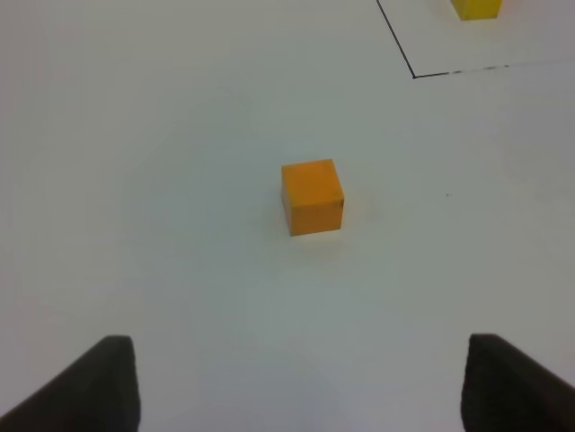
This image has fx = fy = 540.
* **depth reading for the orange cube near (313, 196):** 40.3 cm
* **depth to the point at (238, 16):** 60.6 cm
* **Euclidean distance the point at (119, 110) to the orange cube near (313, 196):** 22.8 cm
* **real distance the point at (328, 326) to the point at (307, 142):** 18.1 cm
